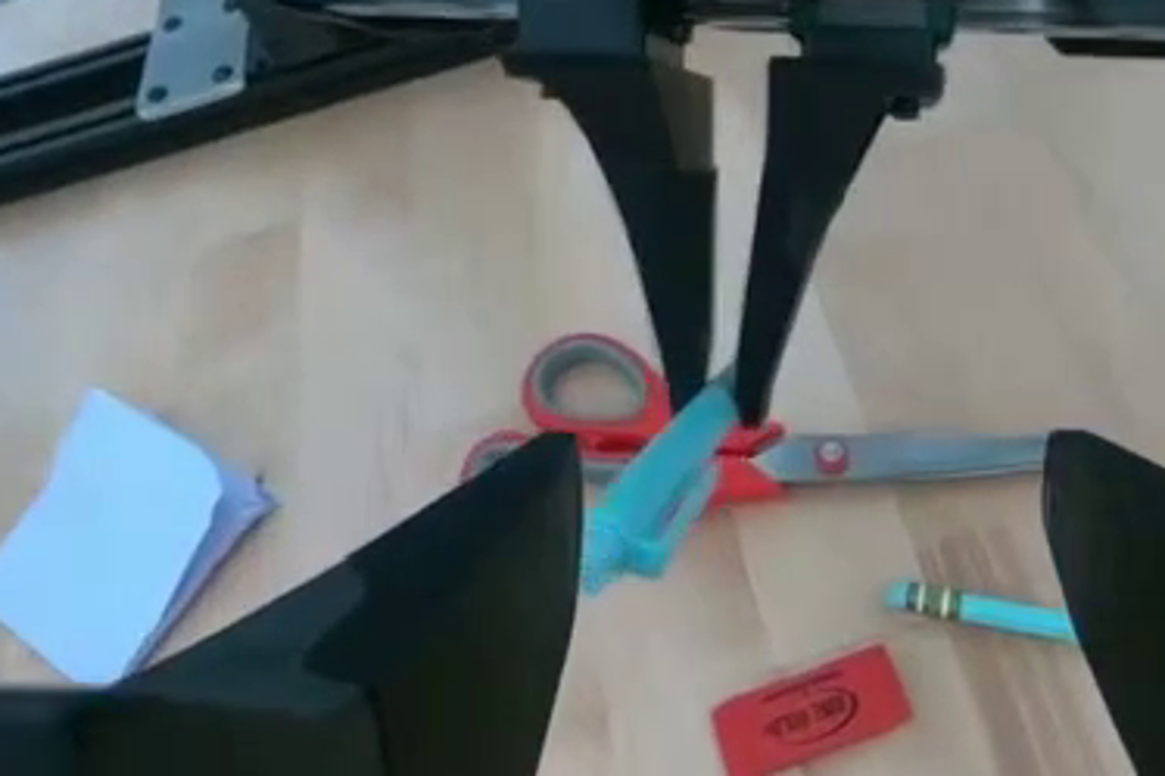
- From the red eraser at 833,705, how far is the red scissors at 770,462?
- 0.072 metres
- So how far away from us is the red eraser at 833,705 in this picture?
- 0.257 metres
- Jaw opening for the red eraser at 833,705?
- 0.019 metres
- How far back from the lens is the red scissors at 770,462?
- 0.301 metres
